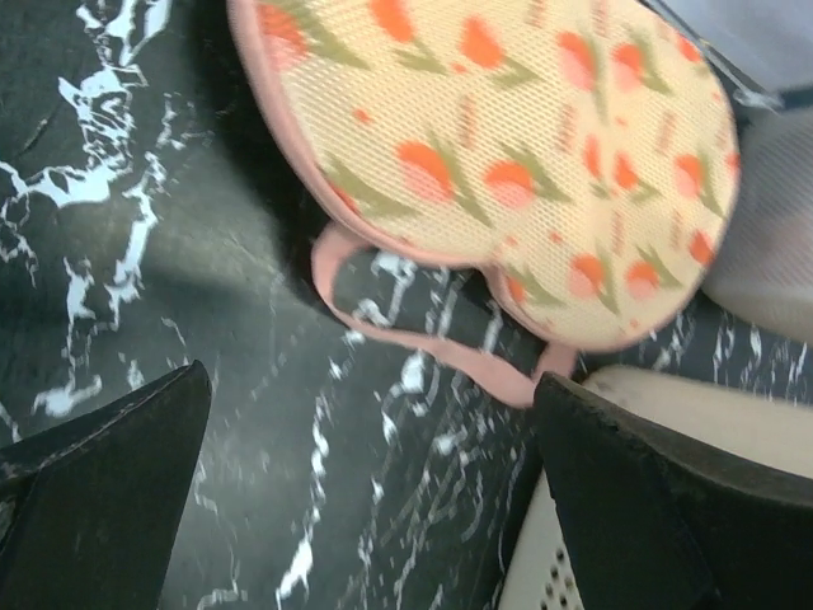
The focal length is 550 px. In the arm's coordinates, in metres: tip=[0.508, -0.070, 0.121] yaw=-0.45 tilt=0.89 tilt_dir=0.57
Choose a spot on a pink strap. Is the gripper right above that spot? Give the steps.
Pink strap: at (506, 384)
Going straight down, the gripper lands at: (245, 325)
Gap right in the picture: about 0.151 m
Gap up in the picture: about -0.048 m
Picture right, in the arm's axes = (cos(yaw), sin(yaw)) = (cos(-0.45), sin(-0.45)) = (0.900, -0.435)
Picture up, in the arm's axes = (-sin(yaw), cos(yaw)) = (0.435, 0.900)
Move = gap right * picture right + gap up * picture up = 0.151 * (0.900, -0.435) + (-0.048) * (0.435, 0.900) = (0.115, -0.109) m
Goal = tip + move = (0.508, -0.070) + (0.115, -0.109) = (0.623, -0.179) m
Length of the move = sqrt(0.115^2 + (-0.109)^2) = 0.158 m
Lined up (within 0.02 m)? 0.158 >= 0.02, so no
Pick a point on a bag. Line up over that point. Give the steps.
Bag: at (506, 134)
Going straight down, the gripper lands at: (245, 325)
Gap right in the picture: about 0.103 m
Gap up in the picture: about 0.081 m
Picture right, in the arm's axes = (cos(yaw), sin(yaw)) = (cos(-0.45), sin(-0.45)) = (0.900, -0.435)
Picture up, in the arm's axes = (-sin(yaw), cos(yaw)) = (0.435, 0.900)
Move = gap right * picture right + gap up * picture up = 0.103 * (0.900, -0.435) + 0.081 * (0.435, 0.900) = (0.128, 0.028) m
Goal = tip + move = (0.508, -0.070) + (0.128, 0.028) = (0.636, -0.042) m
Length of the move = sqrt(0.128^2 + 0.028^2) = 0.131 m
Lined up before the move (within 0.02 m)? 0.131 >= 0.02, so no
